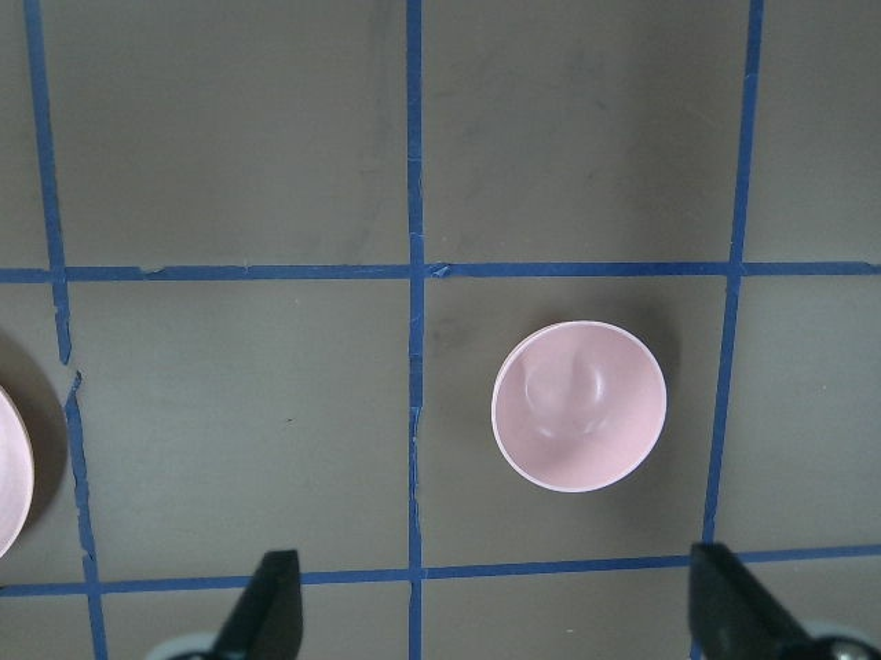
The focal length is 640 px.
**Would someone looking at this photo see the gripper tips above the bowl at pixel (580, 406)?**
no

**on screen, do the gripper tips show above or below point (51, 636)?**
above

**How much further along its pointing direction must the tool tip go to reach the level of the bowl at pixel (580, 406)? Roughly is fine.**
12 in

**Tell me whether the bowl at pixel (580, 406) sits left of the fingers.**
no

